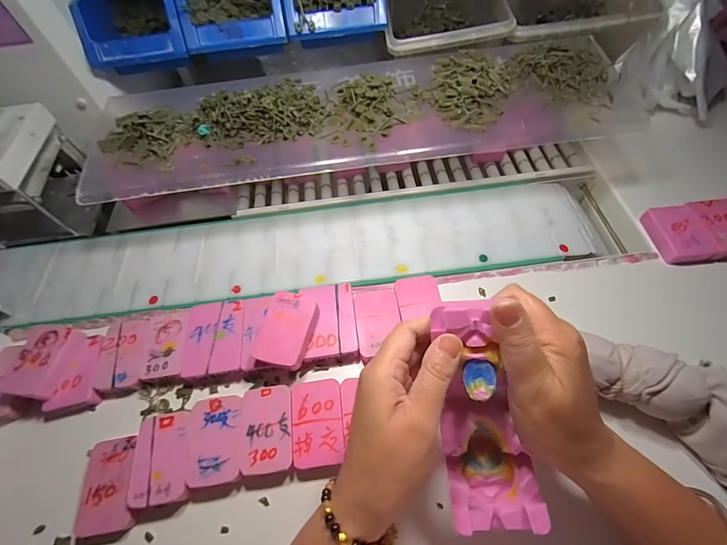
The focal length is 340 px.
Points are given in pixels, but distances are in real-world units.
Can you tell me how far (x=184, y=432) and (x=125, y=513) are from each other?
7.0 cm

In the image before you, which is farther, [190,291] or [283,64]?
[283,64]

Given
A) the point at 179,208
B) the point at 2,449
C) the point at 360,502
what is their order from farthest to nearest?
the point at 179,208 → the point at 2,449 → the point at 360,502

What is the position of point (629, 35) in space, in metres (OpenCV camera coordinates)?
(0.359, -0.320, 0.459)

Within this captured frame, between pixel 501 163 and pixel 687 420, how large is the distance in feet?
1.151

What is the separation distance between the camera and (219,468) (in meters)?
0.288

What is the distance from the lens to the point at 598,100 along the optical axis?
37.9cm

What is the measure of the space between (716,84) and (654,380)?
514 mm

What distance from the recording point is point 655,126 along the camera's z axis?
0.488 m

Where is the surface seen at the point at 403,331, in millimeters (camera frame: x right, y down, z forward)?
(27, 41, 233)

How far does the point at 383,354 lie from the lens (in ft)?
0.729

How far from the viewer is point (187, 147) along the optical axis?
14.85 inches

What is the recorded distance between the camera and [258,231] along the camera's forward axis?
0.433 meters

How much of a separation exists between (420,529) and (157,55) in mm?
583

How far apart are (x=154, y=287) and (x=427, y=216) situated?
33.9cm

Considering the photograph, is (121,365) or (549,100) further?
(549,100)

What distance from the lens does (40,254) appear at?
0.433 metres

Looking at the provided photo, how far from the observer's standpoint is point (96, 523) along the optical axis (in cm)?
28.1

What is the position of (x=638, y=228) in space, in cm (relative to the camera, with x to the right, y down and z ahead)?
(33.4, -5.3, 41.3)

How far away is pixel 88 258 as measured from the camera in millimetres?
430

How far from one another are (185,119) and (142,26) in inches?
8.34

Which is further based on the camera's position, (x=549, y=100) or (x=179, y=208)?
(x=179, y=208)

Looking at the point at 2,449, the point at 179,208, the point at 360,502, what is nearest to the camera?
the point at 360,502
